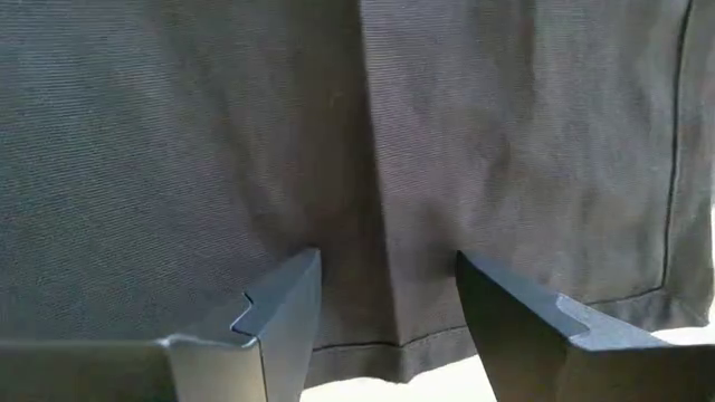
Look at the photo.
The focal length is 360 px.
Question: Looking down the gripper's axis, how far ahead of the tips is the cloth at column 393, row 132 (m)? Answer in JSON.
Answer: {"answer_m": 0.006}

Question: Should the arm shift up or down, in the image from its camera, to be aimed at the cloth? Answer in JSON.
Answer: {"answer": "up"}

